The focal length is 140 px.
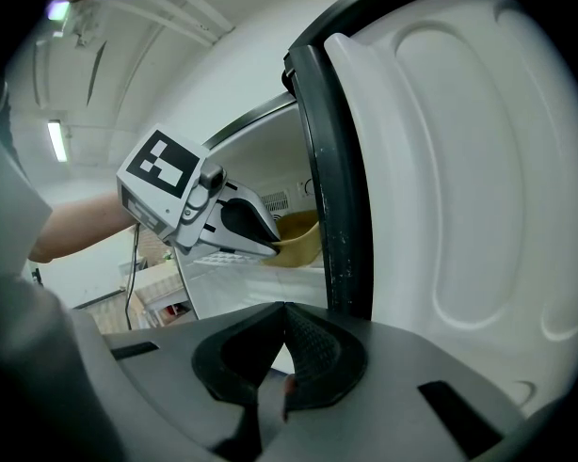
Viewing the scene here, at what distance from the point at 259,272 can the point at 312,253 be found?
0.325 metres

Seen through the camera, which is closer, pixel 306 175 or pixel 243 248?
pixel 243 248

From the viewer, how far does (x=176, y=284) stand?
1064 millimetres

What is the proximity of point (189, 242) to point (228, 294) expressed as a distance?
1.274 ft

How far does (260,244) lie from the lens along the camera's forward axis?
0.585 feet

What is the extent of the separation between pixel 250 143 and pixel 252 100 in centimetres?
64.1

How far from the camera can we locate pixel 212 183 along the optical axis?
137mm

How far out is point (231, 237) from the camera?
0.159m

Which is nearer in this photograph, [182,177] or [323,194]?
[323,194]

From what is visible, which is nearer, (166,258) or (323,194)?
(323,194)

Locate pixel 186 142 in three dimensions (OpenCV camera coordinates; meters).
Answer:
(-0.101, -0.087, 0.109)

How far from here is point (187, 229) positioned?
0.128 m

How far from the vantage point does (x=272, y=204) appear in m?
0.406

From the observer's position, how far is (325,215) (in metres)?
0.079

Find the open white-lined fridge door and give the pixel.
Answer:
[460, 177]

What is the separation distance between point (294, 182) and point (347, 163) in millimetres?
317

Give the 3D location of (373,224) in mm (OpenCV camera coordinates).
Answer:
(37, -3, 57)

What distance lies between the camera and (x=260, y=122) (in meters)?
0.146
